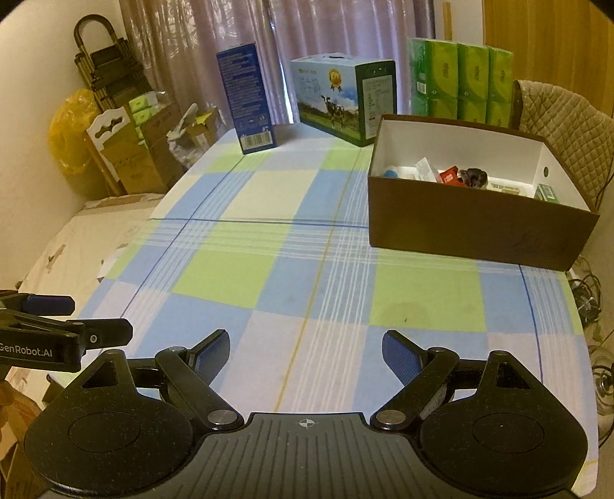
Find the difference in distance from the camera, the spot at column 186, row 77 versus the brown box at column 472, row 227. (in inches) Leave out the unit. 43.6
Find the difference in distance from the camera, the spot at column 186, row 199 versus the spot at column 544, row 252. (in inches) Leave out the unit. 11.0
Find the difference in distance from the camera, the spot at column 450, row 66 versus the spot at column 352, row 315. (in inches) Leave out the unit. 3.5
Give me the direct distance from the spot at column 372, row 111 to the spot at column 265, row 280. (in inches) Leave out the unit. 17.8
Depth estimate for the spot at column 265, row 280, please. (in inches) Leave out the unit. 15.5
Say the depth of the spot at column 372, row 111. (in inches) Leave out the unit. 22.2
